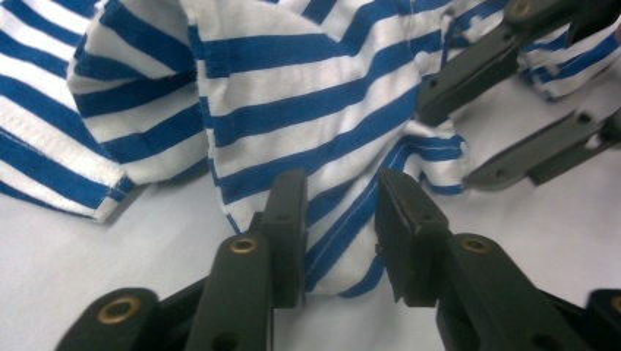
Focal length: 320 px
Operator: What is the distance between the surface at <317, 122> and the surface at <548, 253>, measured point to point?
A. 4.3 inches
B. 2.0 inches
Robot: A. 4.3 inches
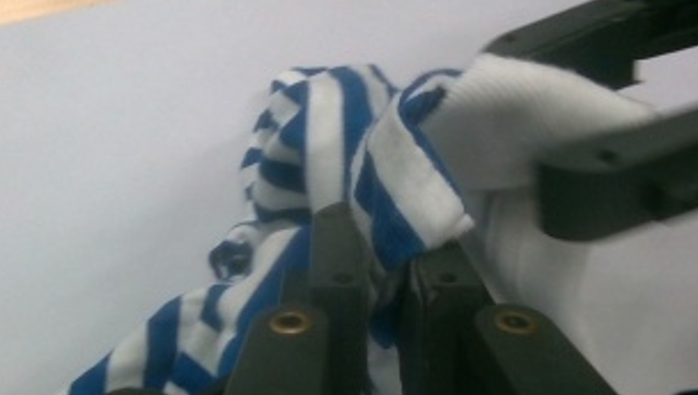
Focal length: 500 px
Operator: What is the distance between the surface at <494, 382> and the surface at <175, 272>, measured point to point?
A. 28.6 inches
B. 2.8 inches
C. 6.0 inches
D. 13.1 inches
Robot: C. 6.0 inches
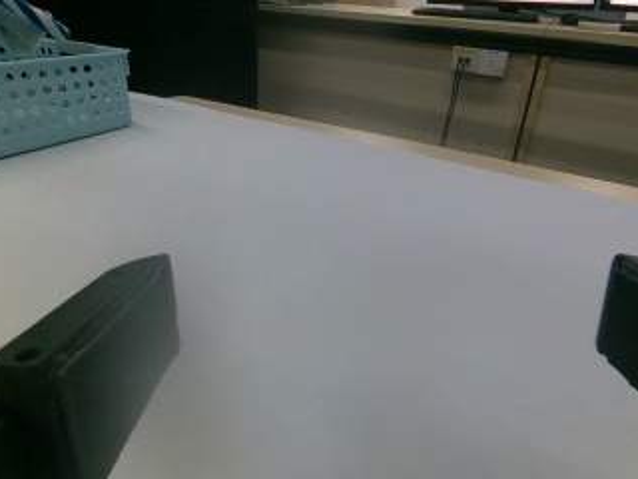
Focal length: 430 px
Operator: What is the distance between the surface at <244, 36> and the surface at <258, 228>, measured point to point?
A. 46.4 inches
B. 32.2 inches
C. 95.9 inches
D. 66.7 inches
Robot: A. 46.4 inches
